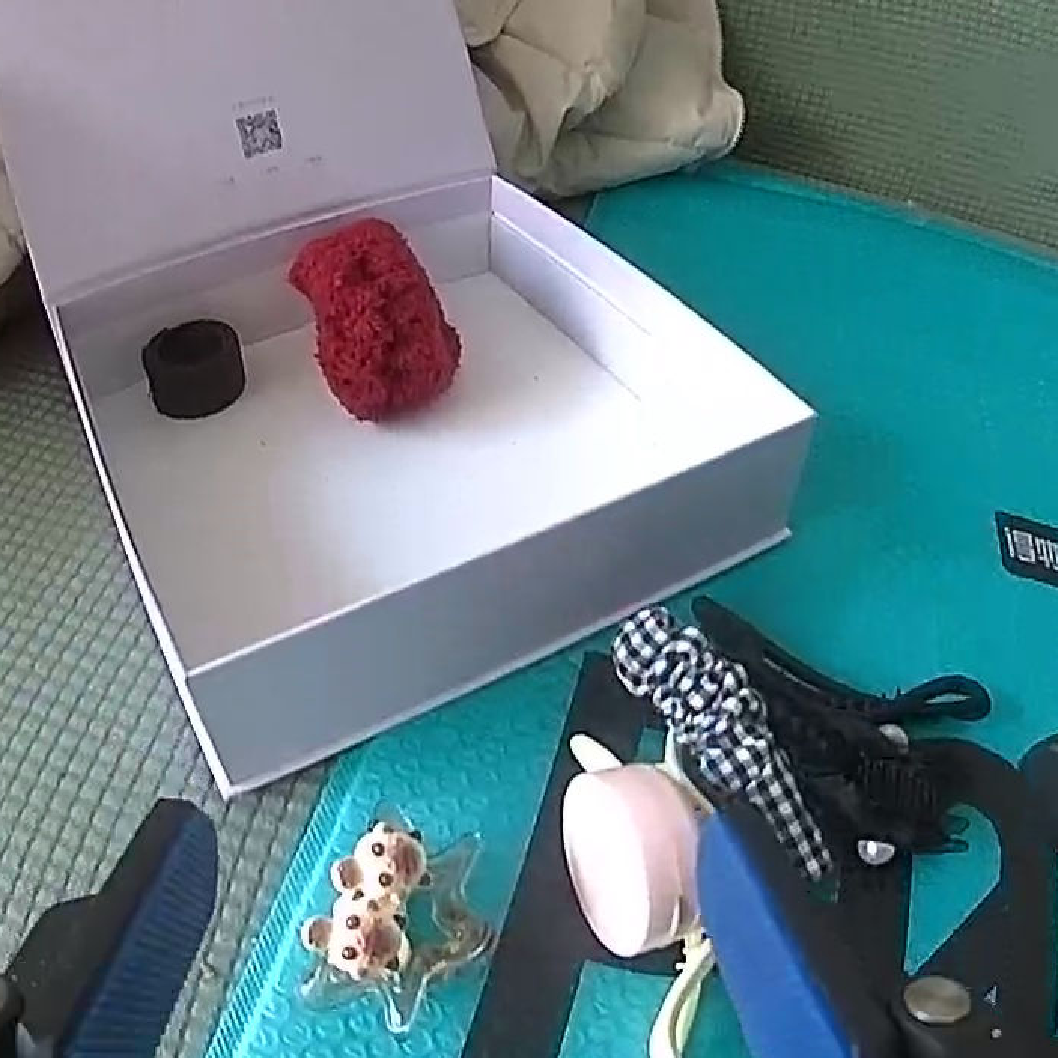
If the robot picked up the red fluffy scrunchie located at (375, 322) and set it down at the small bear clip located at (375, 909), would the object move farther from the camera or closer to the camera?
closer

Against the checked scrunchie located at (700, 697), is the red fluffy scrunchie located at (375, 322) down or up in the picture?
up

In the wrist camera image, does the red fluffy scrunchie located at (375, 322) need to be moved right or left to be at the checked scrunchie located at (700, 697)?
right

Is the small bear clip located at (375, 909) positioned on the right or on the left of the checked scrunchie located at (700, 697), as seen in the image?
left

Going by the photo, to move the small bear clip located at (375, 909) to where the open white box located at (667, 509) is, would you go right or left?
right

